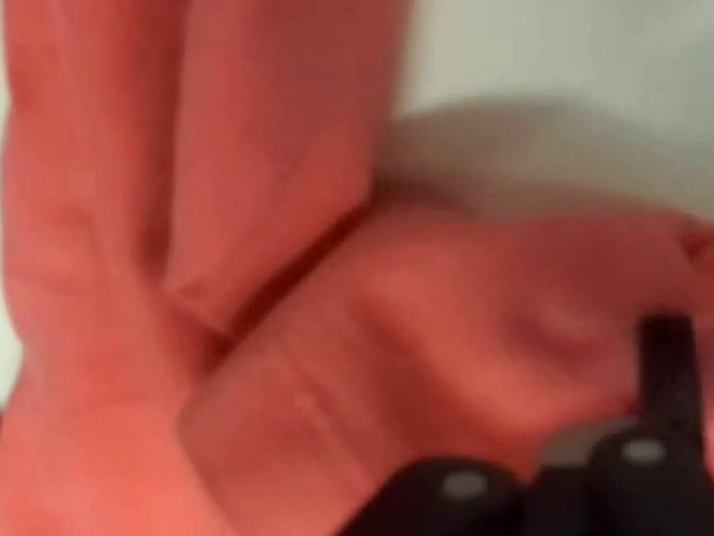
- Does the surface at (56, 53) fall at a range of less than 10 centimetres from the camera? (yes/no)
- No
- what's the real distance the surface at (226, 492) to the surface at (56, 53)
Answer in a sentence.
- It's about 6.8 centimetres.
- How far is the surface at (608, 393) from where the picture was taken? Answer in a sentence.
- The surface at (608, 393) sits about 16.2 centimetres away.
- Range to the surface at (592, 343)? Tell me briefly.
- Depth: 16.2 centimetres.
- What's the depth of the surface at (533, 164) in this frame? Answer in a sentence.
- That's 17.1 centimetres.
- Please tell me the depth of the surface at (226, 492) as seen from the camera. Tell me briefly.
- Somewhere near 18.4 centimetres.
